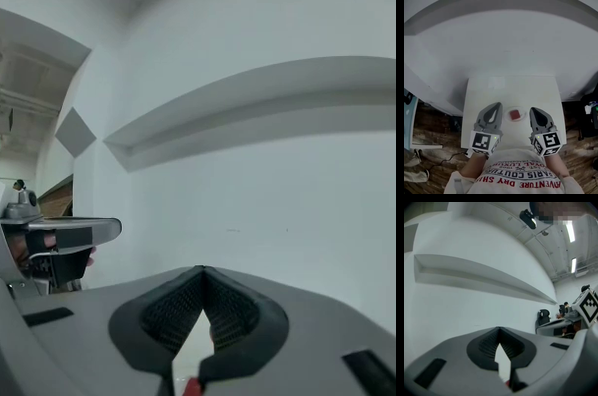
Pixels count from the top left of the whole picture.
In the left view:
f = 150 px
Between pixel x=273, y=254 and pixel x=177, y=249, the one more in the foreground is pixel x=273, y=254.
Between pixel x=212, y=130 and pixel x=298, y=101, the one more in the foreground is pixel x=298, y=101.
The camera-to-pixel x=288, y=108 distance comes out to 14 inches.
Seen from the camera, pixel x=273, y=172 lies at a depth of 16 inches.
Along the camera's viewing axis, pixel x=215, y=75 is 13 inches out.
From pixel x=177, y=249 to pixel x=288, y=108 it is 25 inches.
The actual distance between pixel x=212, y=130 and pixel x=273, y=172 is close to 10 inches.
